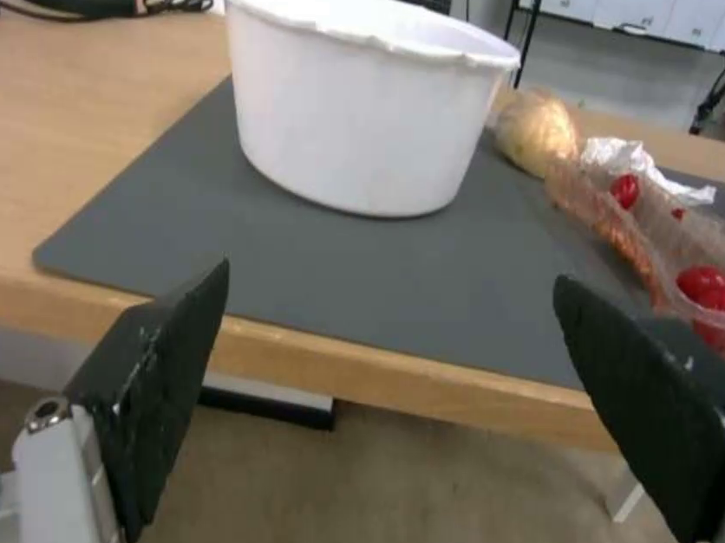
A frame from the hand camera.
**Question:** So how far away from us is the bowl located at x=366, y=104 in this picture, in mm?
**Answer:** 262

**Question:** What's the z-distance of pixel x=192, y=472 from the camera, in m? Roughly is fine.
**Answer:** 1.04

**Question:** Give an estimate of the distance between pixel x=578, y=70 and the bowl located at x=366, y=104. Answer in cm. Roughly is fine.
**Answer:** 314

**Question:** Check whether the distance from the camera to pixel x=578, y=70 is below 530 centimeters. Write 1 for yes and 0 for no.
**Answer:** 1

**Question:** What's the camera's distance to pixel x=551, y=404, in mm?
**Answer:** 212

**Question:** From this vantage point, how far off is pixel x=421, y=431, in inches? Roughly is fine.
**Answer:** 50

